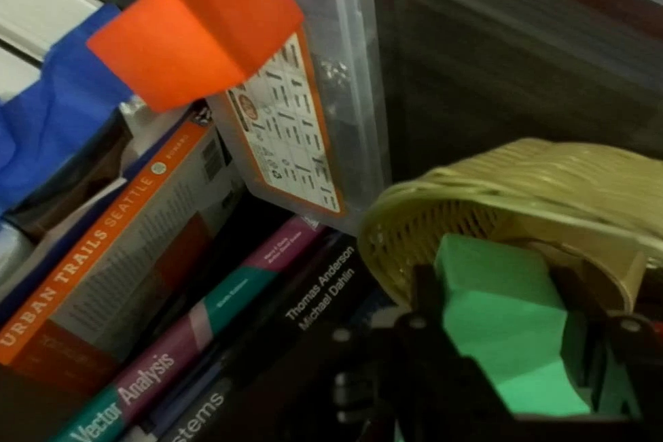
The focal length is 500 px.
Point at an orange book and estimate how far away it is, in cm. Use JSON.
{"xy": [68, 335], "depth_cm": 25.5}
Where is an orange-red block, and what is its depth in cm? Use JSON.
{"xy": [183, 48], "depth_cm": 16.7}
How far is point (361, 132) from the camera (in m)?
0.226
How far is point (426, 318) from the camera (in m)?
0.127
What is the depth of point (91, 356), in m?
0.285
